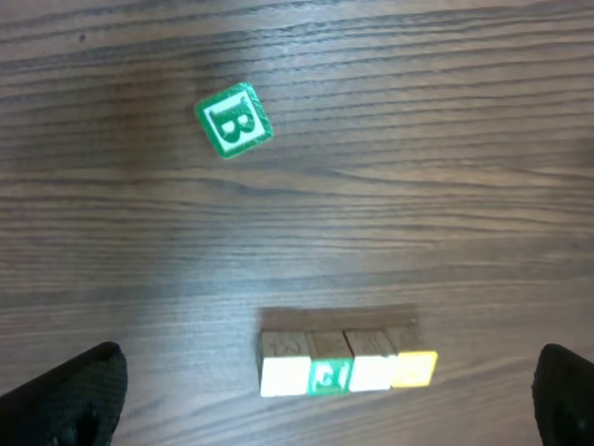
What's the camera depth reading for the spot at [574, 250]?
299 mm
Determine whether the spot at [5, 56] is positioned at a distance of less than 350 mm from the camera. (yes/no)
yes
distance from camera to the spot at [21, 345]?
255 mm
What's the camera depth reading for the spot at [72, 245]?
237 mm
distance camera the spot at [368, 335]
288 mm
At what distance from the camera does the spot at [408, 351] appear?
273 mm
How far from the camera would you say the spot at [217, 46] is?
211 mm
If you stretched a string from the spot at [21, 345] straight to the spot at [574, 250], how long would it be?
392 mm
